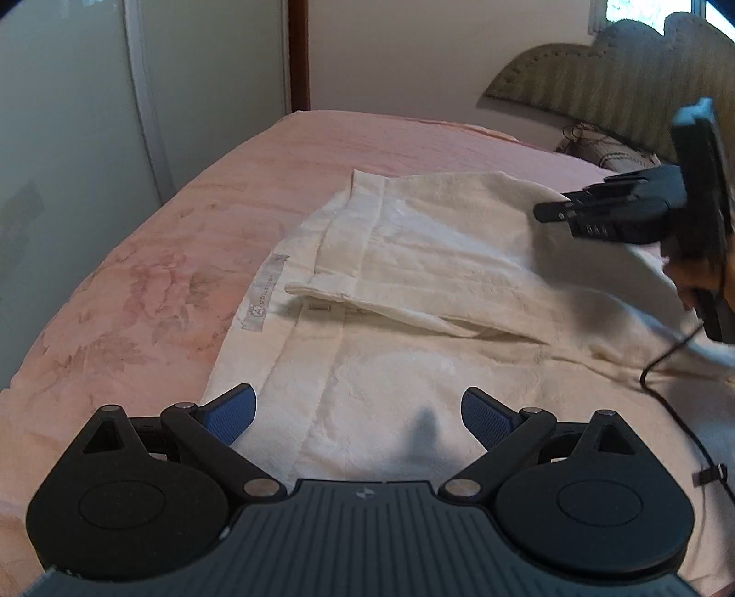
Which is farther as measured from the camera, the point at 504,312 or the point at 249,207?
the point at 249,207

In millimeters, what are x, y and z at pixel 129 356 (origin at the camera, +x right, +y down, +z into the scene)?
(-165, 34, 197)

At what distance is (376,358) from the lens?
20.0 cm

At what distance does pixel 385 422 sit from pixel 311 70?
152.1 centimetres

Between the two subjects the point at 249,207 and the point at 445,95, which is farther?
the point at 445,95

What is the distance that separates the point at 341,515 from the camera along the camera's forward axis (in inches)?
2.10

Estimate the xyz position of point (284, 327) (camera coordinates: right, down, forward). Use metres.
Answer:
(-0.054, 0.013, 0.224)

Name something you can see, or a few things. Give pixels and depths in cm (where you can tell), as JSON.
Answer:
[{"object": "thin black cable", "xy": [644, 376]}, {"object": "cream pants", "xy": [413, 285], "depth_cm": 23.2}, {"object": "pink bedspread", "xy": [138, 257], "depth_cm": 26.4}]

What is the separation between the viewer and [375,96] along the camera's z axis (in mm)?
1241

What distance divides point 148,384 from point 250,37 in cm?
119.1

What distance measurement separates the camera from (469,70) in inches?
41.69

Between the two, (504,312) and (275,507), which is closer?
(275,507)

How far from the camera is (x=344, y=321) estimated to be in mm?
223

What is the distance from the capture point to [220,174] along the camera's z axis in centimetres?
37.0

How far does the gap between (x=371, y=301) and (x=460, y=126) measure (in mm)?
511

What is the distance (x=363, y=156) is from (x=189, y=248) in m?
0.263

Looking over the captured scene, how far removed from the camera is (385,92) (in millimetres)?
1220

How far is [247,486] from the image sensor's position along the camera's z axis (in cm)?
6.1
